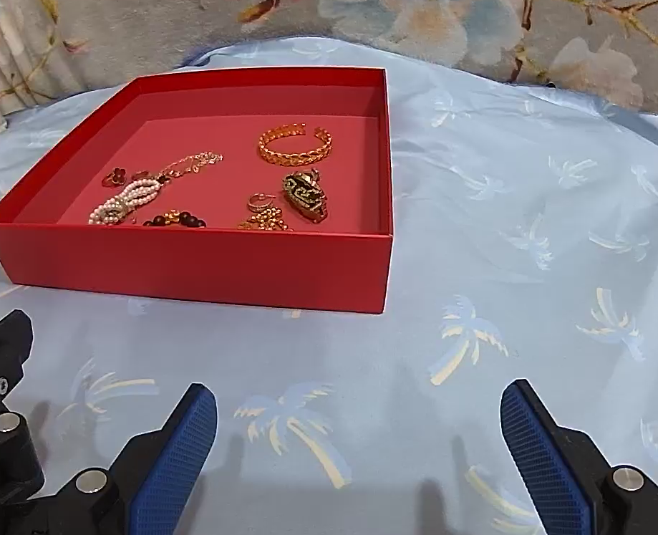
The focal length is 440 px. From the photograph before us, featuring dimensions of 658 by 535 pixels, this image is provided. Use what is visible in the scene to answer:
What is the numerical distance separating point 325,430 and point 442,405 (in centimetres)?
5.1

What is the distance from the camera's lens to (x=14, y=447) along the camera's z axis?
7.5 cm

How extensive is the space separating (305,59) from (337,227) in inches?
10.35

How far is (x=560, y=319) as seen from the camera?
8.49 inches

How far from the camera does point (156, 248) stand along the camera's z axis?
0.671 feet

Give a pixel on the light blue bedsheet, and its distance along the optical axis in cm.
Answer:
(571, 296), 22.9 cm

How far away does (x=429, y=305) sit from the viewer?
0.23m

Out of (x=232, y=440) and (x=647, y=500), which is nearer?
(x=647, y=500)

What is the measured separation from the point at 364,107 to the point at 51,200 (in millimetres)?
278

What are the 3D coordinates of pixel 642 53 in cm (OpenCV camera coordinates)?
(35.8, -25.3, 37.4)

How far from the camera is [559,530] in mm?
67

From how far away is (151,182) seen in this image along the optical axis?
310 mm

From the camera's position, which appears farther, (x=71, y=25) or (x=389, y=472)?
(x=71, y=25)

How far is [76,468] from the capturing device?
14.6 cm

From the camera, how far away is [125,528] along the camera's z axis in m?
0.06

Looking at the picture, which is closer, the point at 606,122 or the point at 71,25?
the point at 606,122

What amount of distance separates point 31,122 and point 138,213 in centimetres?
30.5

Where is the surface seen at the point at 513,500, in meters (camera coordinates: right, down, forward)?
(0.067, 0.087, 0.138)
